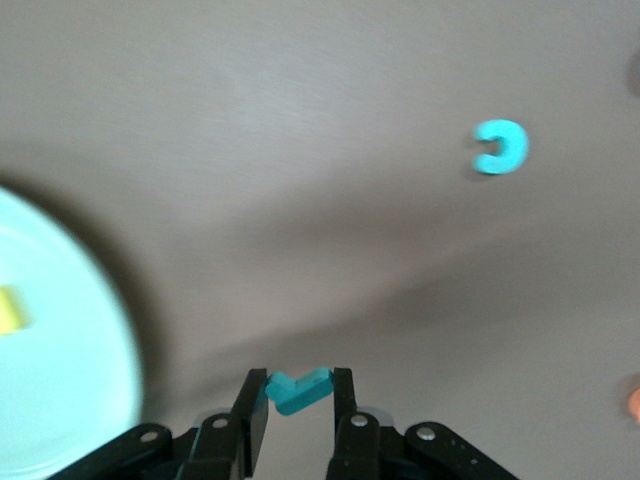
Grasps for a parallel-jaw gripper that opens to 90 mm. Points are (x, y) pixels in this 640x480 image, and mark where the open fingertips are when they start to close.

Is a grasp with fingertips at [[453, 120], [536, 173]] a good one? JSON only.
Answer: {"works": true}

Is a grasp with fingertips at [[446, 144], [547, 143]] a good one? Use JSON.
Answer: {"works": true}

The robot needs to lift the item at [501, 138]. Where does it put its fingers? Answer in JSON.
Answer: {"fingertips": [[453, 148], [540, 147]]}

